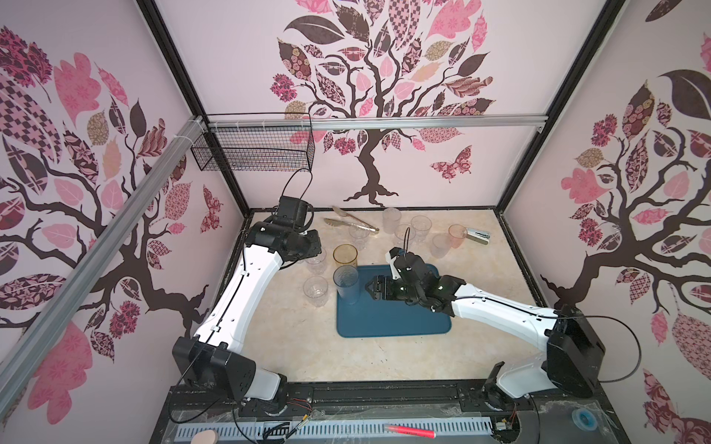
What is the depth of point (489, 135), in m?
1.02
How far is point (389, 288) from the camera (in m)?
0.72
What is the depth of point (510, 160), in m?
1.12
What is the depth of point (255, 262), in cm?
48.3
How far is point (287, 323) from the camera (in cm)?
90.2
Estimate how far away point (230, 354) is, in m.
0.40
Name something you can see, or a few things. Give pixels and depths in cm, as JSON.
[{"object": "amber yellow tall glass", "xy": [344, 254], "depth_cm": 91.9}, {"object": "grey blue plastic cup", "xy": [346, 277], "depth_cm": 91.0}, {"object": "clear glass back tall", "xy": [391, 217], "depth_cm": 111.9}, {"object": "black wire mesh basket", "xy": [285, 148], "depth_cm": 81.1}, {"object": "metal serving tongs", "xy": [335, 222], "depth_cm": 116.9}, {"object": "clear glass", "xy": [360, 236], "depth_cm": 112.0}]
